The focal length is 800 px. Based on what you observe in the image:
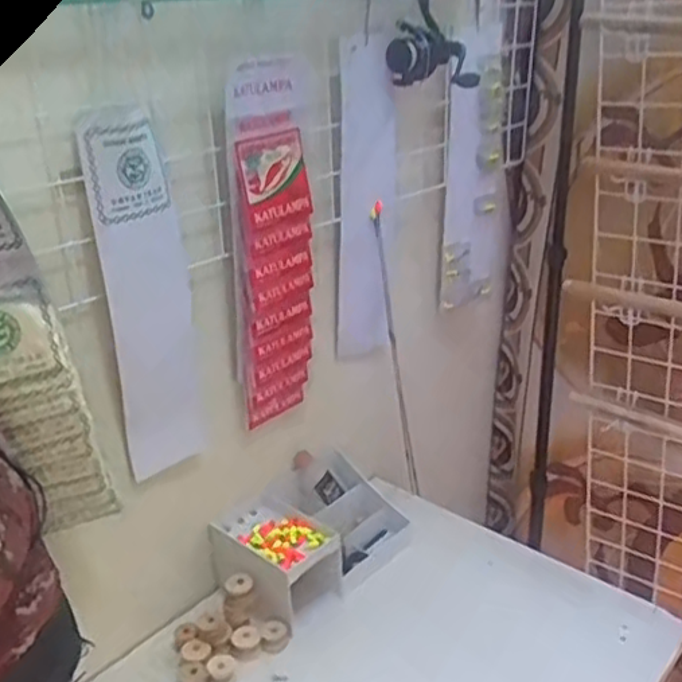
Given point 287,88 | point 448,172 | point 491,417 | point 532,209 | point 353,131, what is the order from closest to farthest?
point 287,88 → point 353,131 → point 448,172 → point 532,209 → point 491,417

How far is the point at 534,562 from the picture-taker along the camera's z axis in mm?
1020

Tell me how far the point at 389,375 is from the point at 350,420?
8.3 cm

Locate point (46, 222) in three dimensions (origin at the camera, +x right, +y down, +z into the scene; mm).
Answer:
(-271, -109, 746)

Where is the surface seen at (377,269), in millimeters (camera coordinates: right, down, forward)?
(49, -96, 1083)

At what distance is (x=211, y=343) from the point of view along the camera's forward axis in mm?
925

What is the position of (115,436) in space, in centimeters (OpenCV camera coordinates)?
(-24.0, 10.2, 86.0)

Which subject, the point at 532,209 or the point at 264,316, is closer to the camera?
the point at 264,316

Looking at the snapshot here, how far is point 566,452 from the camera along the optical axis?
141.2 cm

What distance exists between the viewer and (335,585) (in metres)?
0.98

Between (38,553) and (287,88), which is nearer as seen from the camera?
(38,553)

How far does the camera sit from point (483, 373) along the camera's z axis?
1.39 meters

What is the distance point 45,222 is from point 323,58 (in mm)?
367

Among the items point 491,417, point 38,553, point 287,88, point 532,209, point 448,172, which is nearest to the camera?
point 38,553

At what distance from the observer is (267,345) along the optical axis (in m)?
0.95

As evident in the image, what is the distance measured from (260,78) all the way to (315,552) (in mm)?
544

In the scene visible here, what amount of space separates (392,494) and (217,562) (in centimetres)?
28.5

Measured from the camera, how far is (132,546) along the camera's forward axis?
35.71 inches

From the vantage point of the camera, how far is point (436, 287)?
122.2 cm

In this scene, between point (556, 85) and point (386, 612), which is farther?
point (556, 85)

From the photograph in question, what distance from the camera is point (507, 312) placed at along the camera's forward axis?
4.544 feet

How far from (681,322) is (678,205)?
157 millimetres

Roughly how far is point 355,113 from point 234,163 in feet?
0.62
